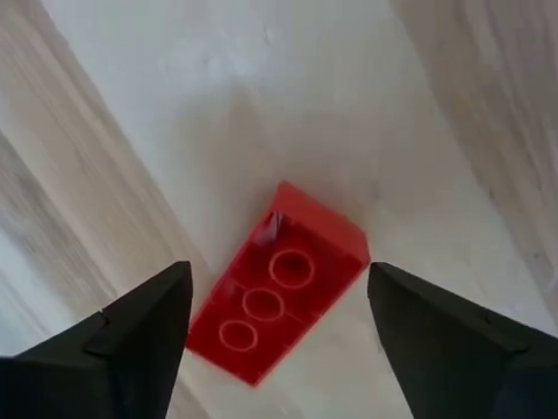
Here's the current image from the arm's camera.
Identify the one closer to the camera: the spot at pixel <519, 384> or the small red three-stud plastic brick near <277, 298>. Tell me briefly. Going with the spot at pixel <519, 384>.
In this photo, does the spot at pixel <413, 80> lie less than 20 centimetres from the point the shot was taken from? Yes.
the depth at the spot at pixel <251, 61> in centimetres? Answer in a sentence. I'd say 11.0 centimetres.
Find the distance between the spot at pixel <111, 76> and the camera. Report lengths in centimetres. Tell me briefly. Roughly 11.6 centimetres from the viewpoint.
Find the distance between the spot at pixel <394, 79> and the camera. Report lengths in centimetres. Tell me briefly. Roughly 10.7 centimetres from the viewpoint.
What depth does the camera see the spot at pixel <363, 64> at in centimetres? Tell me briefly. Approximately 10.7 centimetres.
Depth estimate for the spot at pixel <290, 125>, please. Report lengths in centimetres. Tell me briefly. Maybe 11.6 centimetres.
